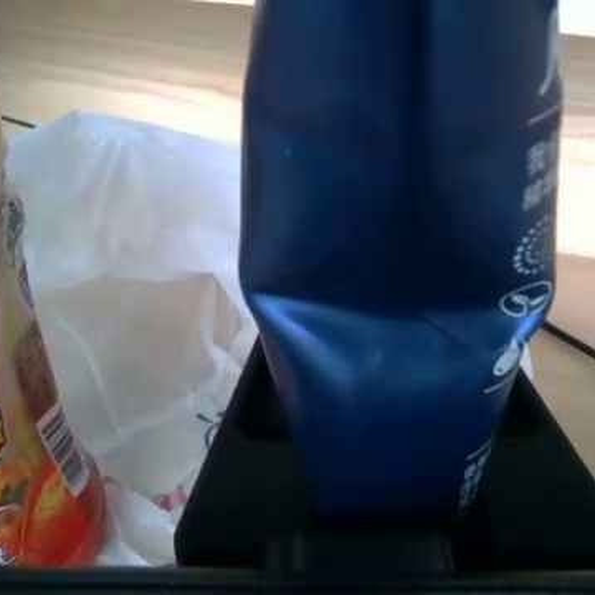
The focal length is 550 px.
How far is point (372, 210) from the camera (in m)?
0.049
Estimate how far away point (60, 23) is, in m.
0.429
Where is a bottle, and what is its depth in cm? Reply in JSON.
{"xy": [404, 91], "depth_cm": 4.5}
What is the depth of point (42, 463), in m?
0.161
